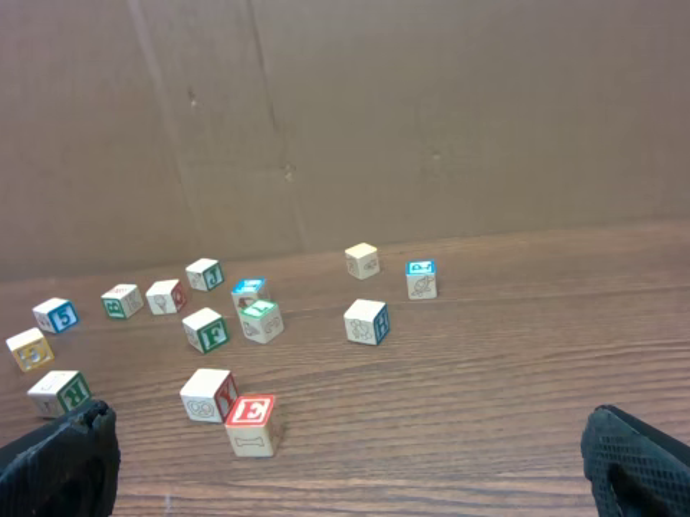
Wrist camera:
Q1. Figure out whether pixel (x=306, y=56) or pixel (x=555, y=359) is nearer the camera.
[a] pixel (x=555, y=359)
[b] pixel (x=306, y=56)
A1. a

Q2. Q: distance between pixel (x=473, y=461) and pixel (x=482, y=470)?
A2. 8 mm

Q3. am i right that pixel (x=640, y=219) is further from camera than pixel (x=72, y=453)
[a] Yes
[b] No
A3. a

